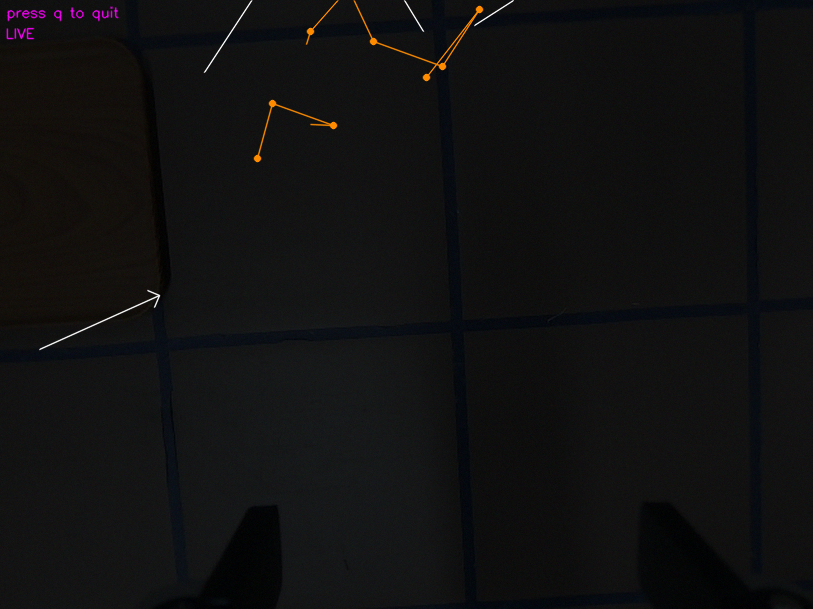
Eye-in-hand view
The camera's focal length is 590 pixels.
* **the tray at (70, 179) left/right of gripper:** left
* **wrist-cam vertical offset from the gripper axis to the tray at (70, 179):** 126 mm up
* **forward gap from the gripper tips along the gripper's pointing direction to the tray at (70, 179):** 321 mm
